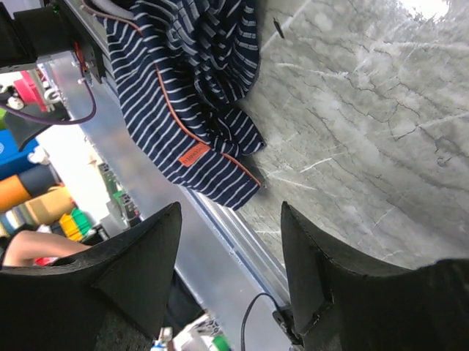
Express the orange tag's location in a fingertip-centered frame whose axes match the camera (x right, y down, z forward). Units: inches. (-0.9, -1.4, 2.3)
